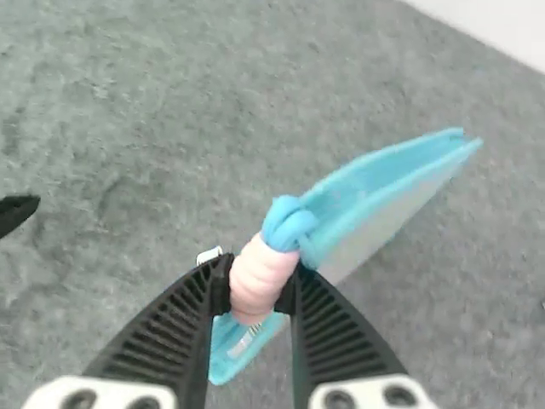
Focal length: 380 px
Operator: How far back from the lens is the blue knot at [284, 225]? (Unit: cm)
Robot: About 10.9 centimetres.
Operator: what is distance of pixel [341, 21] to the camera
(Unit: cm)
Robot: Around 39.3 centimetres.
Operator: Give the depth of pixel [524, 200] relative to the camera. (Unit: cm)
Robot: Around 41.1 centimetres.
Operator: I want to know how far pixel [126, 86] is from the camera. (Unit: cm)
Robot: Close to 32.7 centimetres.
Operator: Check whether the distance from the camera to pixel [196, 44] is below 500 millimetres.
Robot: yes
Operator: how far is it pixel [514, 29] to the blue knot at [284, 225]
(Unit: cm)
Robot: 45.2 centimetres or so.
